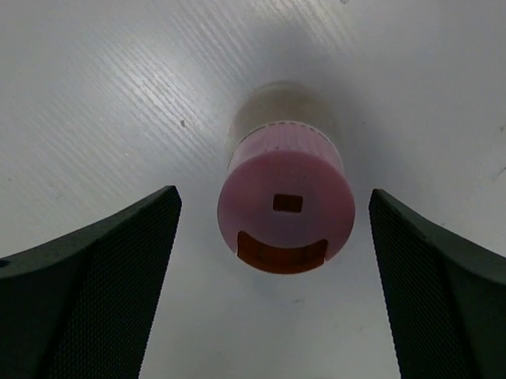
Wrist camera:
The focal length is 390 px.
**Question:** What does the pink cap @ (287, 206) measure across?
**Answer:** 4 centimeters

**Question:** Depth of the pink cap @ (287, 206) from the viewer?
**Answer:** 13 centimeters

